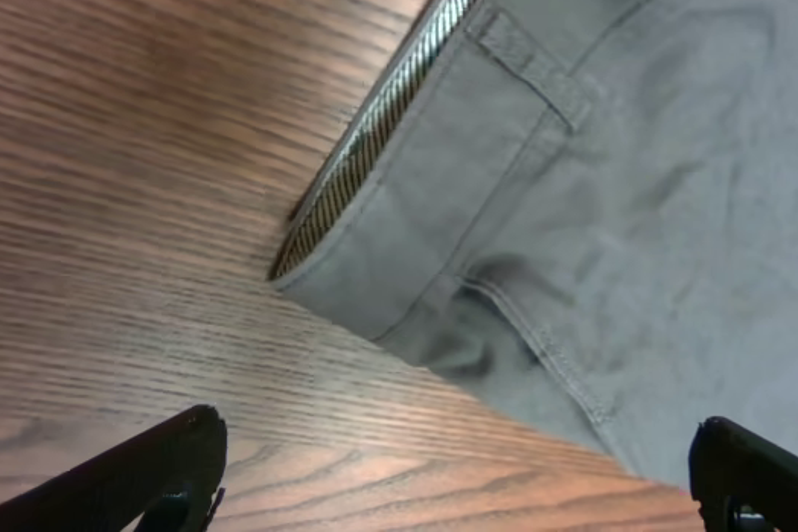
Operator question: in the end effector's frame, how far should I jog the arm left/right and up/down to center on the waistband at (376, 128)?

The gripper should go 1.0 in left and 1.6 in up.

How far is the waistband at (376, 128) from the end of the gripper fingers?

Around 3.7 in to the waistband at (376, 128).

